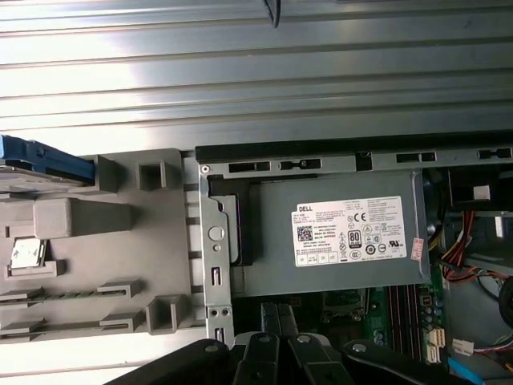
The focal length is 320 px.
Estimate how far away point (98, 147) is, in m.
0.374
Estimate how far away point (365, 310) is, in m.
0.348
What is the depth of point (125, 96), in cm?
37.7
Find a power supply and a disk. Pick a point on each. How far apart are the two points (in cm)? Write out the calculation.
Power supply: pixel (337, 241), depth ≈ 21.7 cm
Disk: pixel (48, 160), depth ≈ 25.4 cm
Gap in the image plane ≈ 23.1 cm
Depth gap = 25.4 − 21.7 = 3.7 cm
Total distance = √(gap in the image plane² + depth gap²) = √(23.1² + 3.7²) = 23.4 cm
